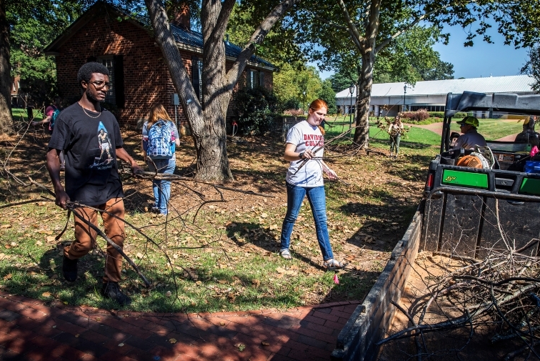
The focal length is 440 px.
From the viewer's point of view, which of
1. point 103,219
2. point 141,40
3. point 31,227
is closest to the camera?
point 103,219

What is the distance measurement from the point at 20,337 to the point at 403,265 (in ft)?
10.4

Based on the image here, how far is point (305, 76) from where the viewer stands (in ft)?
171

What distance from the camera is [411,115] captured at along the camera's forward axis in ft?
140

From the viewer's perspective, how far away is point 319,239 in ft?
16.6

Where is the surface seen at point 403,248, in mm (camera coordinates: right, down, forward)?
(1050, 532, 3408)

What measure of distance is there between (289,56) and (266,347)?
17.1 m

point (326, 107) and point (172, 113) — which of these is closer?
point (326, 107)

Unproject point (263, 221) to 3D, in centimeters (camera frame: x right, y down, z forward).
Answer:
(-10, 67, 717)

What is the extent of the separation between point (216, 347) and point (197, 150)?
501cm

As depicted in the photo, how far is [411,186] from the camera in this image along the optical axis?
10.8 metres

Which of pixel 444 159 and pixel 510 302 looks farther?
pixel 444 159

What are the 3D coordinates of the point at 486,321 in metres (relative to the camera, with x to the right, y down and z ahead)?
(1.48, 0.96, 2.97)

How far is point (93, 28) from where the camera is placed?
18591 mm

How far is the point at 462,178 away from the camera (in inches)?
180

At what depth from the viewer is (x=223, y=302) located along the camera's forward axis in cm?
434

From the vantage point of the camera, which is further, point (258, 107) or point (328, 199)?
point (258, 107)

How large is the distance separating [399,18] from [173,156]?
1462cm

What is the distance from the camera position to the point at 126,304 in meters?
4.13

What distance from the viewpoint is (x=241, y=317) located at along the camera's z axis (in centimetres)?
403

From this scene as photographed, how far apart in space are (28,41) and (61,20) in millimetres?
36059

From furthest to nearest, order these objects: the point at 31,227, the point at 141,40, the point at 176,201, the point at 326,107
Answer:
the point at 141,40 > the point at 176,201 > the point at 31,227 > the point at 326,107

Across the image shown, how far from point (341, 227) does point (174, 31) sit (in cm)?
1565
